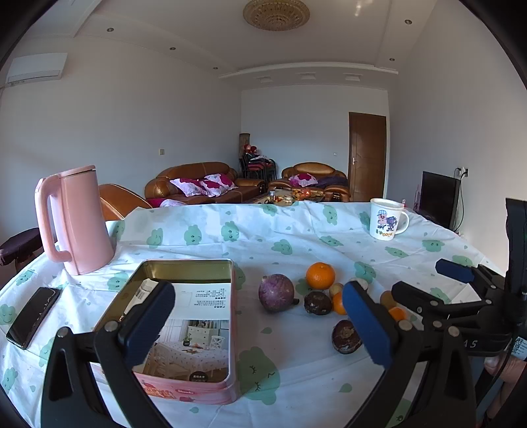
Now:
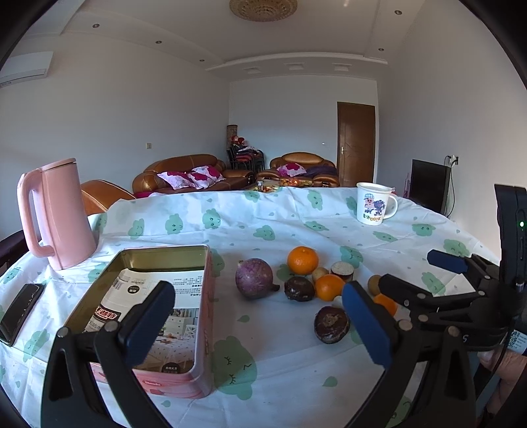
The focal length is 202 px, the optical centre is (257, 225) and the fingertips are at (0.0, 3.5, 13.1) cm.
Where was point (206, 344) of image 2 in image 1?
[235, 355]
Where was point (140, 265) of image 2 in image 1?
[162, 275]
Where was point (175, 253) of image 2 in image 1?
[198, 265]
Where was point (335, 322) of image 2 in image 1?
[351, 335]
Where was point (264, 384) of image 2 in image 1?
[286, 391]
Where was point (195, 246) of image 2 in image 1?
[219, 260]
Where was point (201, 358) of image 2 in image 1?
[234, 368]
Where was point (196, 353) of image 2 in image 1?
[231, 364]
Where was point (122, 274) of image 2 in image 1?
[144, 283]
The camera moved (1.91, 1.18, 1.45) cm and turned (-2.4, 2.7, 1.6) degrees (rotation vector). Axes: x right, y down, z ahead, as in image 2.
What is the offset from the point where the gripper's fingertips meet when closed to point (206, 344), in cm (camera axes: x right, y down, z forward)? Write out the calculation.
In image 1: (235, 355)
Lens distortion: too large to triangulate
Estimated depth ≈ 14.5 cm
Right of the camera ≈ -4.4 cm
Down from the camera ≈ 10.0 cm
From the fingertips = (right, down, depth) - fingertips = (-4.4, 10.0, 14.5) - (0.0, 3.5, 13.1) = (-4.4, 6.5, 1.4) cm
Would closing now pinch that exact spot? no
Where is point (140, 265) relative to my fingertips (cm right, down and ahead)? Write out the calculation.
In image 1: (162, 275)
Lens distortion: too large to triangulate
Estimated depth ≈ 28.0 cm
Right of the camera ≈ -18.9 cm
Down from the camera ≈ 6.4 cm
From the fingertips = (right, down, depth) - fingertips = (-18.9, 6.4, 28.0) - (0.0, 3.5, 13.1) = (-18.9, 2.9, 14.9) cm
Would closing now pinch that exact spot? no
